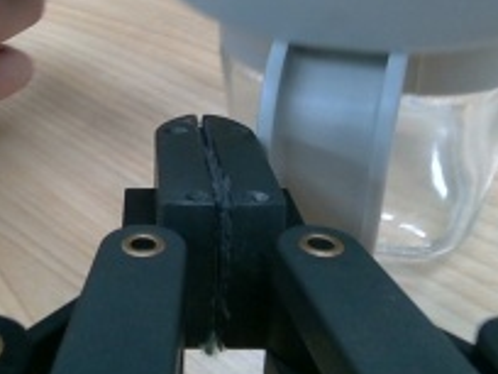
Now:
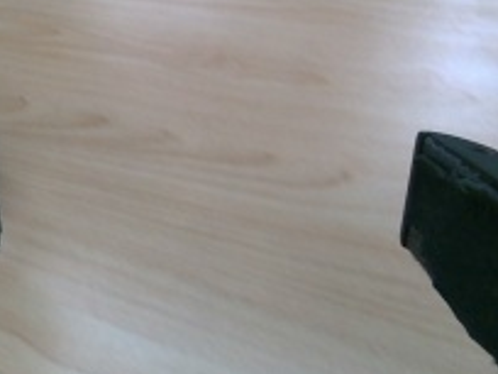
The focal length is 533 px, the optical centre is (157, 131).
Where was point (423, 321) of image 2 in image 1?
out of view
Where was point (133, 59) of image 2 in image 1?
out of view
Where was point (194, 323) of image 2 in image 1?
out of view
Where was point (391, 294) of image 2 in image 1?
out of view
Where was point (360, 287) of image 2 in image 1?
out of view
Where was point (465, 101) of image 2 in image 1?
out of view
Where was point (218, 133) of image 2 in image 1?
out of view
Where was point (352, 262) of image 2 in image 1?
out of view
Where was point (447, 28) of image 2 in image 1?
out of view
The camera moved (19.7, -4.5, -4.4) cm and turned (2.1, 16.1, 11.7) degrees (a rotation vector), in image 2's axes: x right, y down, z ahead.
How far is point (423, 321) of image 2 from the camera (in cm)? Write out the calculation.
Match in image 1: out of view, so can't triangulate
Depth by eye: about 17.7 cm
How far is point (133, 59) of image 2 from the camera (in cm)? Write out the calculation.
Match in image 1: out of view, so can't triangulate
Depth by eye: about 30.0 cm
